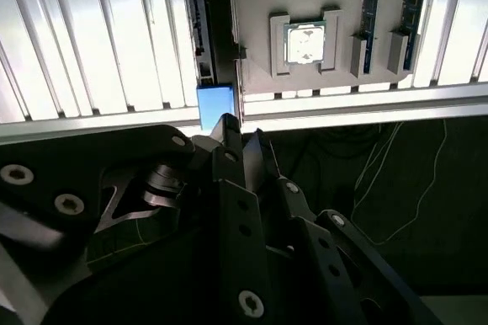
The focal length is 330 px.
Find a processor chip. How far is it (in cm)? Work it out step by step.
Position in the image: (305, 38)
Opposite edges: (305, 23), (305, 63)
Size in pixels = 63 - 23 = 40 px
Physical size ≈ 3.5 cm
Depth = focal length * physical size / size in pixels = 330 * 3.5 / 40 = 28.9 cm
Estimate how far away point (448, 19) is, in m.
0.309
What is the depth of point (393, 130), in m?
1.277
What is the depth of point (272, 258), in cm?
9.1
